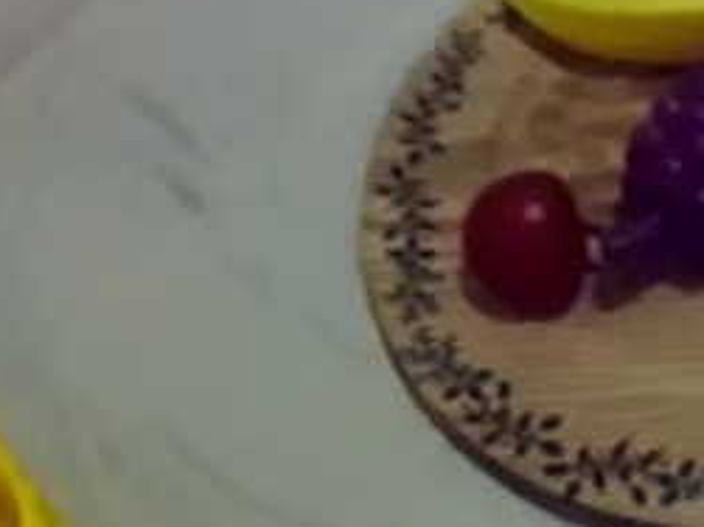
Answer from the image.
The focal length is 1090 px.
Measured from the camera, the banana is 44.4 centimetres away.
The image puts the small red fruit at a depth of 40.4 centimetres.
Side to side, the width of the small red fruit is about 4.6 centimetres.
